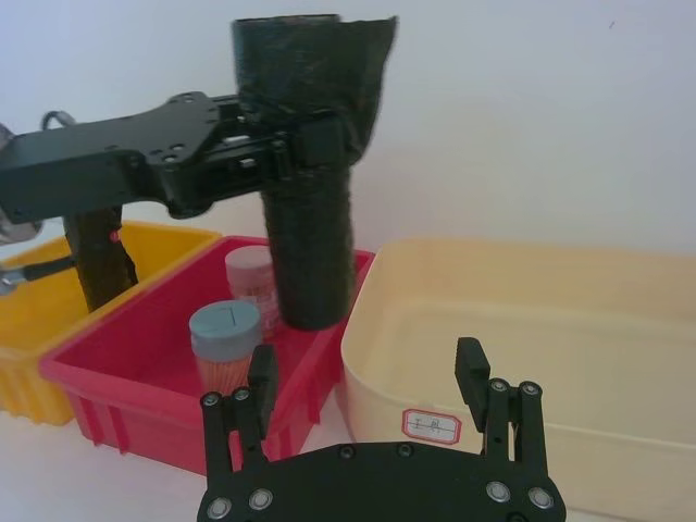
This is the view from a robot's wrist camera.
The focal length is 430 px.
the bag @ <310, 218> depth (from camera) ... 0.19 metres
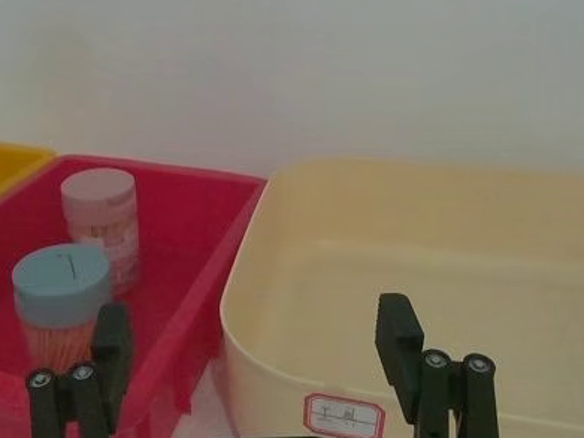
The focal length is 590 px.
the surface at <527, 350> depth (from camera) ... 0.39 metres
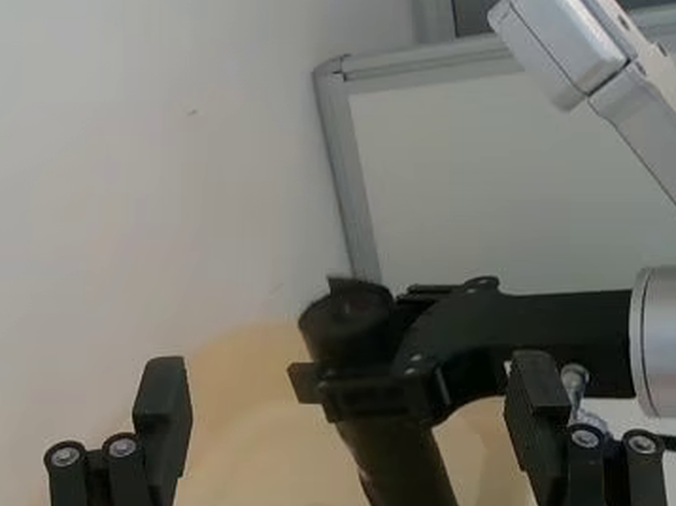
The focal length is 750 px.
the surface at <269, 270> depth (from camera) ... 0.71 metres
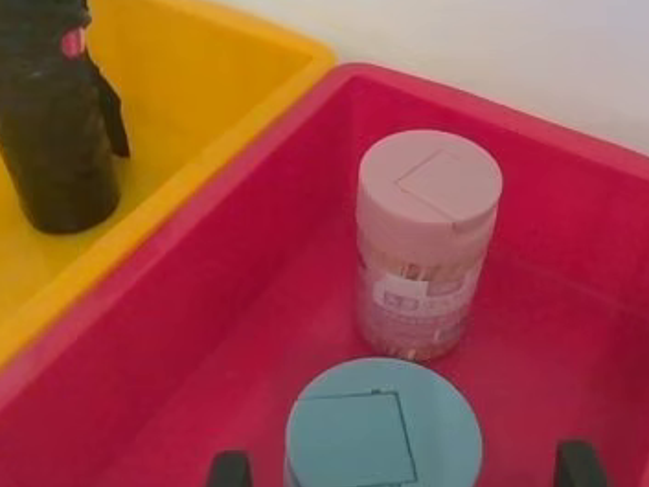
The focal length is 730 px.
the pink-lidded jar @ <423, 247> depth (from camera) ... 0.24 metres
